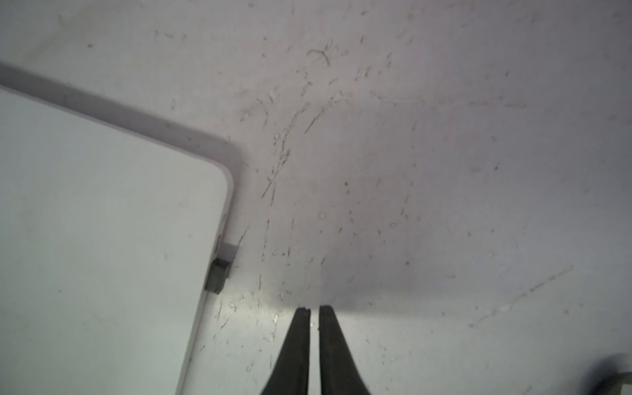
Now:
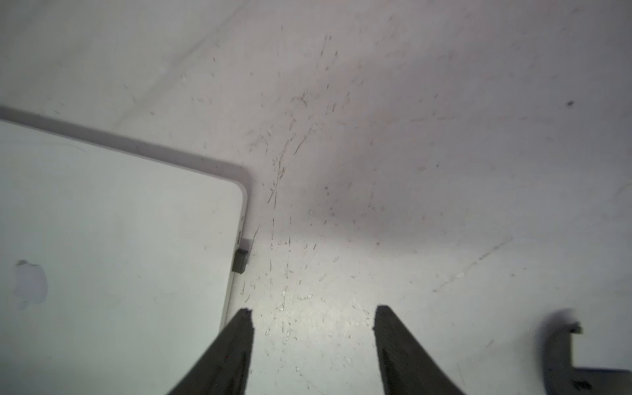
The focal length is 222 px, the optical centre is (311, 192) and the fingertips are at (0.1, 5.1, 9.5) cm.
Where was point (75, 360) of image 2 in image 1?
out of view
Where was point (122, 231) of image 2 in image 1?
[37, 223]
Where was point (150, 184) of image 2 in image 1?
[84, 154]
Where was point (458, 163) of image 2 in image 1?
[522, 167]
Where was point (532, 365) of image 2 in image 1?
out of view
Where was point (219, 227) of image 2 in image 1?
[190, 227]
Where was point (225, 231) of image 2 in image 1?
[199, 235]
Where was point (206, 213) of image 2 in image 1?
[172, 206]
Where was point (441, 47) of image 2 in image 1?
[522, 5]
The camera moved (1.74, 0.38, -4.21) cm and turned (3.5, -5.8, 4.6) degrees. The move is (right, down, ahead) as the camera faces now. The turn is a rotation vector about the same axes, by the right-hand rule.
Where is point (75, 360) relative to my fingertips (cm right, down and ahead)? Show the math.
Match in image 1: out of view, so can't triangulate
Depth ≈ 16.3 cm
Right of the camera ≈ -17.4 cm
Down from the camera ≈ 11.6 cm
From the fingertips = (right, down, depth) - fingertips = (-17.4, 11.6, 16.3) - (0.1, 5.1, 9.5) = (-17.5, 6.5, 6.8) cm
Would closing now pinch that exact spot? no
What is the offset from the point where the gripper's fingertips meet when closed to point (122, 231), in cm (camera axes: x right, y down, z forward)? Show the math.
Match in image 1: (37, 223)
Lens distortion: small
Without the rotation = (37, 223) rotated by (-3.5, 5.8, -4.6) degrees = (88, 252)
Shift in x = 88 - 122 = -34 px
Pixels from centre = 88 - 311 = -223 px
Depth = (focal length * move right - pixels from centre * move ahead) / shift = (222 * 1.74 - (-223) * (-4.21)) / (-34) = (386.28 - 938.83) / (-34) = -552.55 / (-34) = 16.3 cm
Right of the camera ≈ -14.0 cm
Down from the camera ≈ 2.7 cm
From the fingertips = (right, down, depth) - fingertips = (-14.0, 2.7, 16.3) - (0.1, 5.1, 9.5) = (-14.1, -2.4, 6.8) cm
Would closing now pinch that exact spot? no
